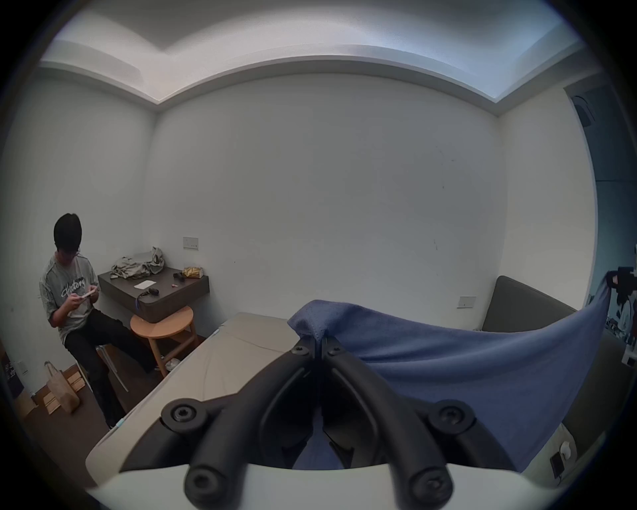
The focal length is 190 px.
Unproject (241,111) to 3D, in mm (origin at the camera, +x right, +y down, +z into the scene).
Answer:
(-586, -1086, 1069)

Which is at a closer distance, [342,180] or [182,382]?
[182,382]

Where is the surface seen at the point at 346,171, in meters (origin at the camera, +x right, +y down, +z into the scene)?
(0.171, -0.518, 1.072)

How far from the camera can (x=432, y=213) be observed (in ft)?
3.429

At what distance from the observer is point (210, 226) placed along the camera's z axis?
1.243m

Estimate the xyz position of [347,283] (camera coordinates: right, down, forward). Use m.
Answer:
(0.183, 0.178, 1.189)

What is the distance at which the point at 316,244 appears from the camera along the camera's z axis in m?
1.170

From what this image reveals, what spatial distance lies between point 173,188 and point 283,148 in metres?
1.027

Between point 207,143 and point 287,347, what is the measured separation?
157.0cm

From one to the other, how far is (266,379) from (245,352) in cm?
102.8

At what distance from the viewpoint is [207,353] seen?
0.809 metres

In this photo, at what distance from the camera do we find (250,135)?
1.097 m

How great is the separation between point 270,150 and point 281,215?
0.455 meters

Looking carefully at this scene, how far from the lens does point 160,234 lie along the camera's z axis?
1.321 meters

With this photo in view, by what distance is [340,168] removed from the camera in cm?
107.3

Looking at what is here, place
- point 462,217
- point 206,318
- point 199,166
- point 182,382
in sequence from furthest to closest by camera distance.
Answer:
point 206,318
point 199,166
point 462,217
point 182,382

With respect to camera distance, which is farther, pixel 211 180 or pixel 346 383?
pixel 211 180

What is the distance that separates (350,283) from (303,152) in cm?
89.2

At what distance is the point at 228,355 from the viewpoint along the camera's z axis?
840 millimetres

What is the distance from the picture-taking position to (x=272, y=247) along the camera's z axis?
1.208 metres

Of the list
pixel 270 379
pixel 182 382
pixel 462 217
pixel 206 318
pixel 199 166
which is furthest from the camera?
pixel 206 318

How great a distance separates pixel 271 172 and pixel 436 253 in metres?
1.198

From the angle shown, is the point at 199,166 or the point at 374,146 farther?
the point at 199,166
